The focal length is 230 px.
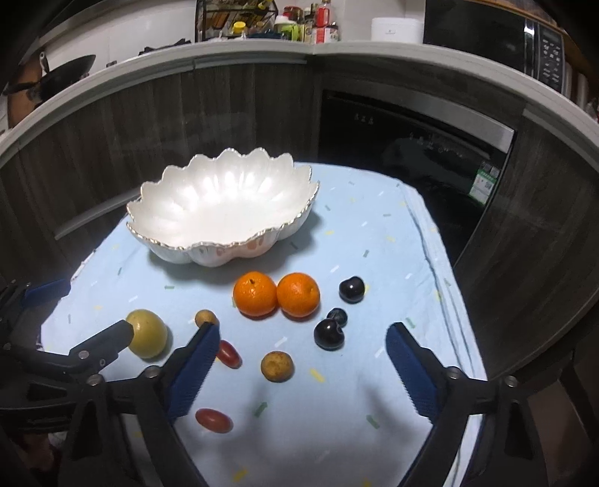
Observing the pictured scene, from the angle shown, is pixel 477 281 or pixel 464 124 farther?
pixel 477 281

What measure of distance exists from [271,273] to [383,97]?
0.504 meters

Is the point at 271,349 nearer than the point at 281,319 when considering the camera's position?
Yes

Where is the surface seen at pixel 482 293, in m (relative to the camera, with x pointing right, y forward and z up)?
(0.410, 0.403, -0.079)

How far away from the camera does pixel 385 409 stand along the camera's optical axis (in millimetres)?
159

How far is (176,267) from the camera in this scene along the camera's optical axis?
0.273 metres

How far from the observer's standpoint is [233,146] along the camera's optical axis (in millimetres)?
637

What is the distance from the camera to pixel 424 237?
32.2 cm

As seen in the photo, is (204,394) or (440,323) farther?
(440,323)

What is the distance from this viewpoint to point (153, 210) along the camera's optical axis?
0.309m

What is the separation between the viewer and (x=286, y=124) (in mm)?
679

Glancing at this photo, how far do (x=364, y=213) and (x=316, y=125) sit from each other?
0.514 meters

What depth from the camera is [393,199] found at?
400mm

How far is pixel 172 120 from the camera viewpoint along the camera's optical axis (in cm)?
47.6

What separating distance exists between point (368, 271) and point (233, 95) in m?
0.612

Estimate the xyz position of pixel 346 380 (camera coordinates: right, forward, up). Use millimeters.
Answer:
(39, 182, -108)

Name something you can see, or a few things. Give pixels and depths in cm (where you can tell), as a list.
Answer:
- empty white scalloped bowl [221, 210]: 35.8 cm
- microwave [494, 41]
- black oven [412, 150]: 45.3 cm
- yellow-green round fruit [148, 333]: 16.8 cm

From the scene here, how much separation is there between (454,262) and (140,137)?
0.868 metres
